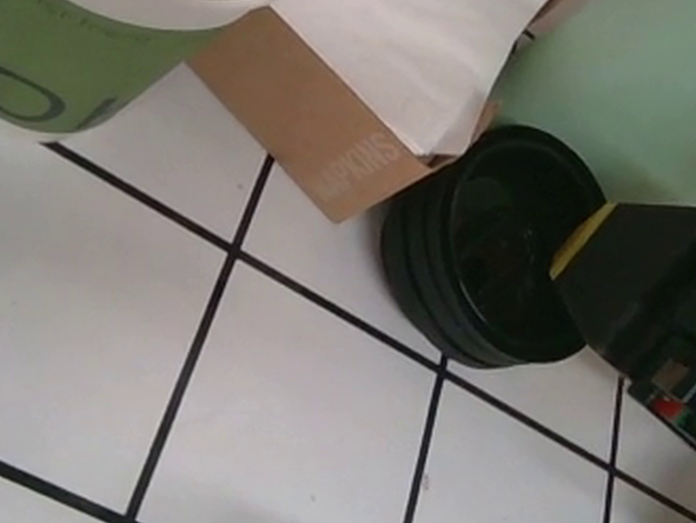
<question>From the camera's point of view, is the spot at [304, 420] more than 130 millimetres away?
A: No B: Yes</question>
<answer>B</answer>
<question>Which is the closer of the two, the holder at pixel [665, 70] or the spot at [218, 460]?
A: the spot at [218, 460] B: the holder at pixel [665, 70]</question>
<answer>A</answer>
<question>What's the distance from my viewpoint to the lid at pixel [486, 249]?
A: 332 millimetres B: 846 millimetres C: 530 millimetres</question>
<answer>A</answer>
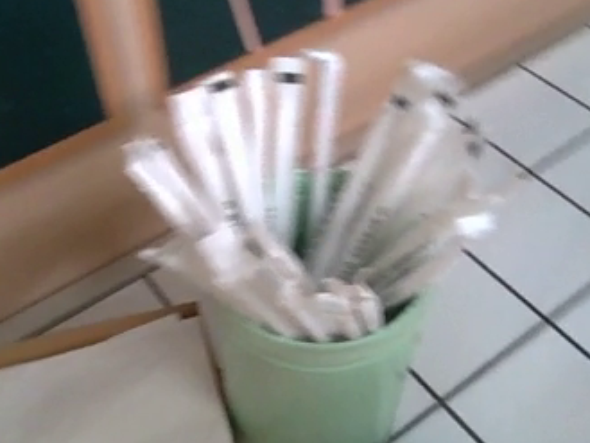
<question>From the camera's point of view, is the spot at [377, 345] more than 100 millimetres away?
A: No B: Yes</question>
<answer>B</answer>
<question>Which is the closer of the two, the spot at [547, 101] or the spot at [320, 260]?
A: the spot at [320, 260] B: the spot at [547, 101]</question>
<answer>A</answer>
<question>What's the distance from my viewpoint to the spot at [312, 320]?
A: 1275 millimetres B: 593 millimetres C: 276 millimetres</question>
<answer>C</answer>
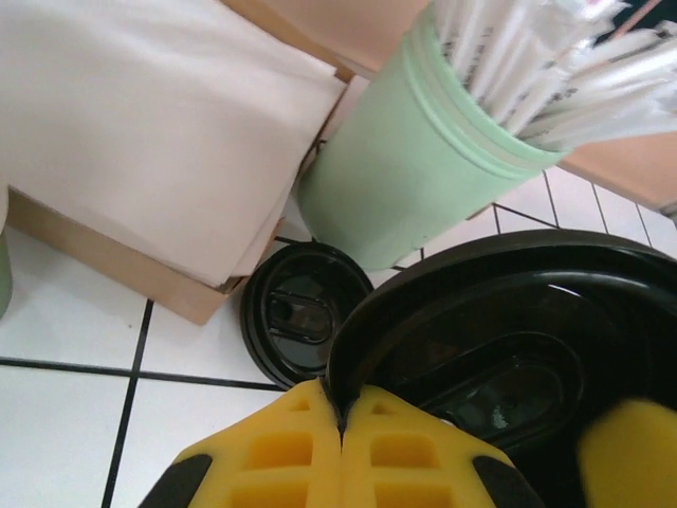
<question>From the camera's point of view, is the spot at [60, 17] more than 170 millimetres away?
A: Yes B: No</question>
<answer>A</answer>
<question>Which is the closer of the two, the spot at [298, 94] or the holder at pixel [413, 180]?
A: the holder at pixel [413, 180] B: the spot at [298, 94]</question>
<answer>A</answer>
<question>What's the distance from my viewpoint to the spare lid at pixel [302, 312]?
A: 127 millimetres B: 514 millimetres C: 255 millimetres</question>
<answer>C</answer>
